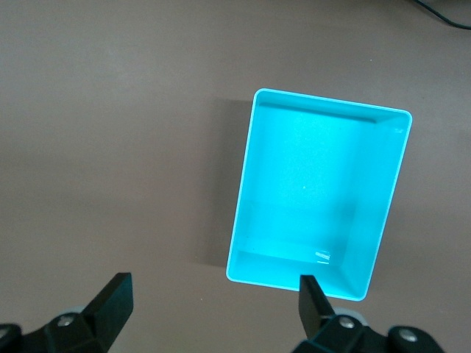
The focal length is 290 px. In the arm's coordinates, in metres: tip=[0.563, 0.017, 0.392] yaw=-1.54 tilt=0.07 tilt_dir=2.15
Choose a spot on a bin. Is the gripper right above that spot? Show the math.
Bin: at (316, 194)
Where the gripper would land: (239, 187)
Offset right in the image ≈ 0.146 m
Offset up in the image ≈ -0.036 m
Image right, in the arm's axes = (cos(yaw), sin(yaw)) = (cos(-1.54), sin(-1.54)) = (0.031, -1.000)
Image up, in the arm's axes = (-sin(yaw), cos(yaw)) = (1.000, 0.031)
Move = offset right × image right + offset up × image up = 0.146 × (0.031, -1.000) + (-0.036) × (1.000, 0.031) = (-0.031, -0.147) m
Goal = tip + move = (0.563, 0.017) + (-0.031, -0.147) = (0.532, -0.130) m
Distance to move = √((-0.031)² + (-0.147)²) = 0.150 m
Lined up (within 0.02 m)? 0.150 ≥ 0.02, so no
